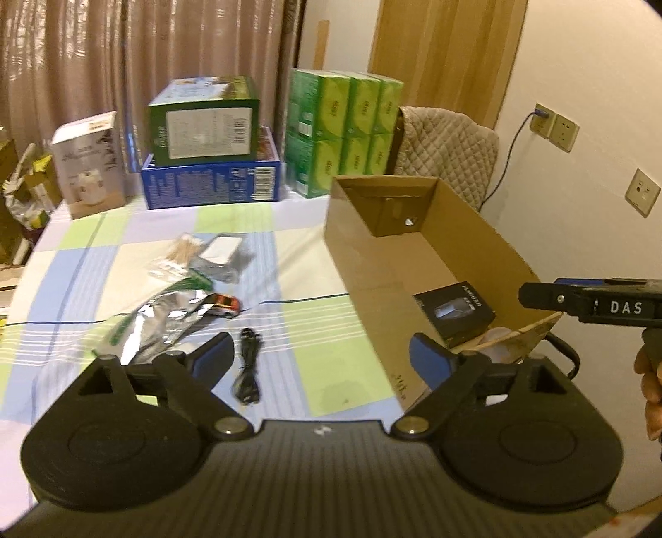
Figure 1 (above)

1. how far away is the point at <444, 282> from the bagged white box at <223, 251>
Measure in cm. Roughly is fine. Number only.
37
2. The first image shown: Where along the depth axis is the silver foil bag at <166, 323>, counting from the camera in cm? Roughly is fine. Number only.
36
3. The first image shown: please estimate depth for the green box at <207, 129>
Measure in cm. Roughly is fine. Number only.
49
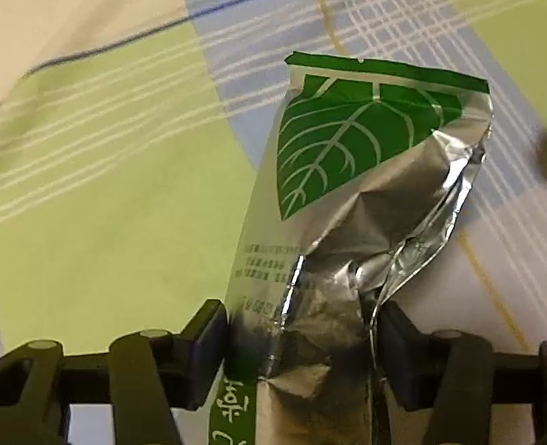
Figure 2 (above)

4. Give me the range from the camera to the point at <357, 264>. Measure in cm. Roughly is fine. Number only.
14
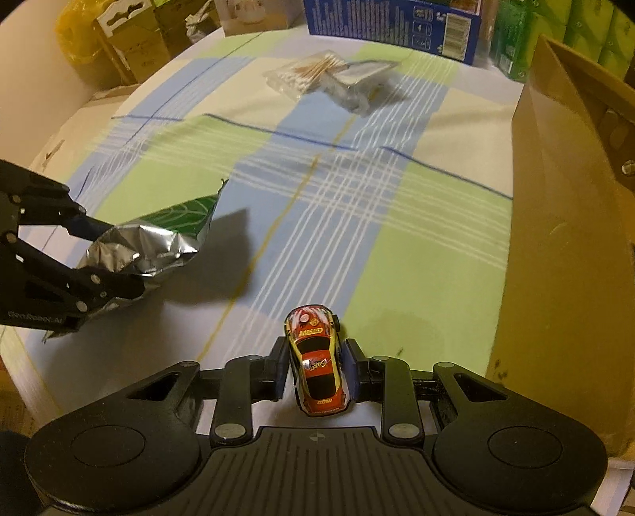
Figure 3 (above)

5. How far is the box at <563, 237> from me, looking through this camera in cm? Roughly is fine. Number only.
11
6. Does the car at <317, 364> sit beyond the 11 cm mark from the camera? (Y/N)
Y
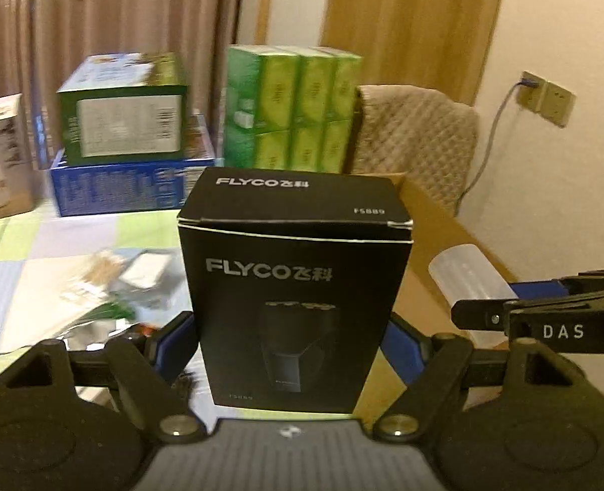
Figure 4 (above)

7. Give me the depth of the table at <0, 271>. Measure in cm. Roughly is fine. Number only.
42
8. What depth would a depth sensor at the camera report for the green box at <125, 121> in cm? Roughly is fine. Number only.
49
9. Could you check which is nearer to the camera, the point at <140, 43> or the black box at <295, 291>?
black box at <295, 291>
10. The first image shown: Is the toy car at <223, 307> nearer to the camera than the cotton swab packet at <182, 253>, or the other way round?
toy car
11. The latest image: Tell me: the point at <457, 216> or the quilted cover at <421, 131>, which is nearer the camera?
quilted cover at <421, 131>
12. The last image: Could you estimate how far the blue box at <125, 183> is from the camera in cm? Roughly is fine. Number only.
55
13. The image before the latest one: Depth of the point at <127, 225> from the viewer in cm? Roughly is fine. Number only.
17
